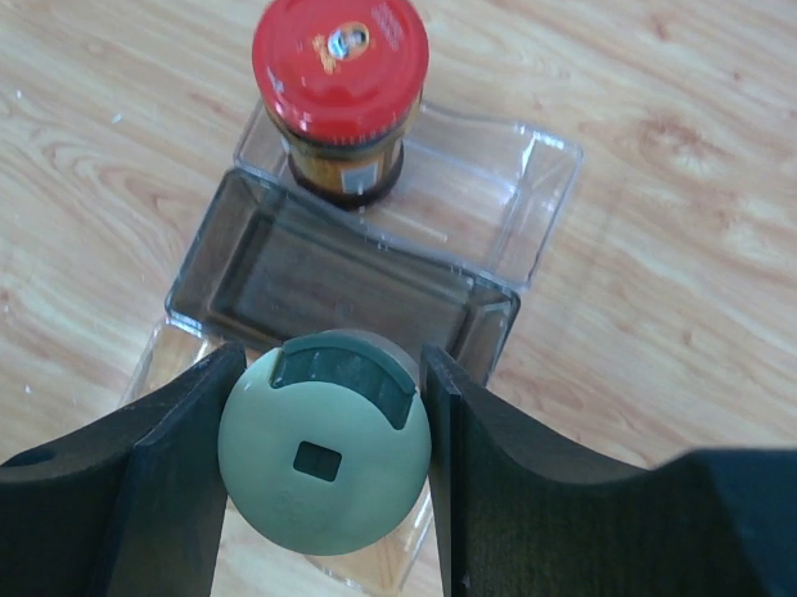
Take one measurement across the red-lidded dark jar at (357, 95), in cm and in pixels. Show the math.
Real size ≈ 5.9 cm
Opposite edges: (261, 95), (420, 95)
Size in pixels = 420 − 261 = 159 px
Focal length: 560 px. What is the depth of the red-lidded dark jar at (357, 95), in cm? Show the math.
Depth = focal length × real size / size in pixels = 560 × 5.9 / 159 = 20.8 cm
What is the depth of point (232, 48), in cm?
34.7
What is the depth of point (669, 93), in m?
0.346
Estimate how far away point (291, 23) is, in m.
0.203
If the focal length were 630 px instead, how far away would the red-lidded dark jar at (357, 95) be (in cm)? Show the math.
Depth = focal length × real size / size in pixels = 630 × 5.9 / 159 = 23.4 cm
